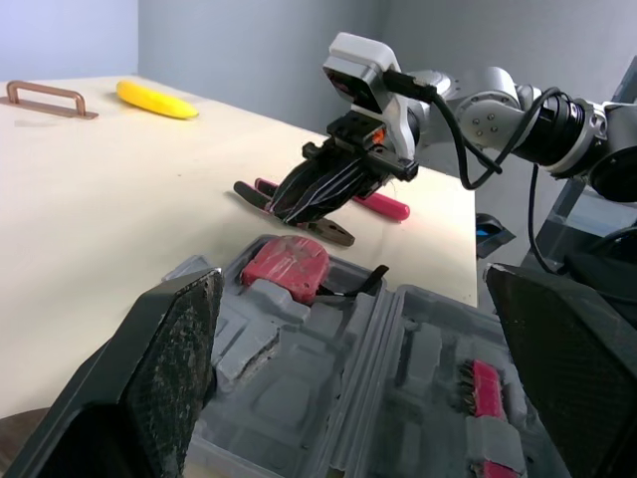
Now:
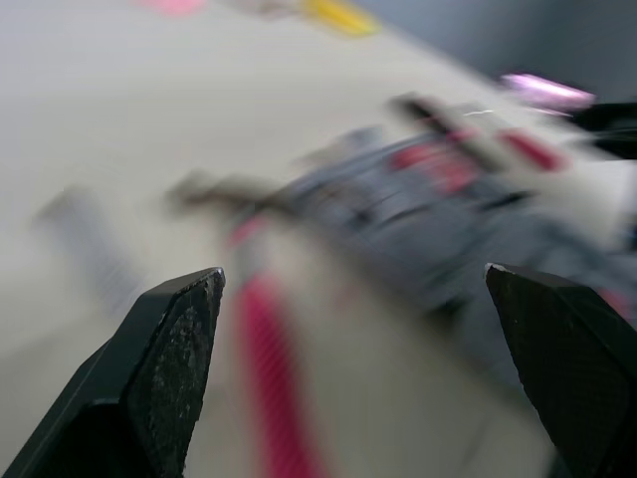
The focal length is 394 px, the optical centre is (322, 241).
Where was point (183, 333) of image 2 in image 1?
on the gripper
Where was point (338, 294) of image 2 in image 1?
out of view
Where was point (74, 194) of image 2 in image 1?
out of view
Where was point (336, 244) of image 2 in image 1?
hidden
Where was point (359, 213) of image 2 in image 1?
hidden
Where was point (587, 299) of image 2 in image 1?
on the gripper
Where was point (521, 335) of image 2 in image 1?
on the gripper
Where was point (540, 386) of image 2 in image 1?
on the gripper
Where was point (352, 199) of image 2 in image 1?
hidden
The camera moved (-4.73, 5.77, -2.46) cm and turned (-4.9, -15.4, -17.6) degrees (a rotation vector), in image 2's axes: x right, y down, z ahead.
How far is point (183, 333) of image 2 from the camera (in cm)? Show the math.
Match in image 1: it moves with the camera, so can't triangulate
Estimated depth ≈ 7.5 cm
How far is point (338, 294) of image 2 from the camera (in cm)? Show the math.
Match in image 1: out of view, so can't triangulate
Estimated depth ≈ 19.6 cm
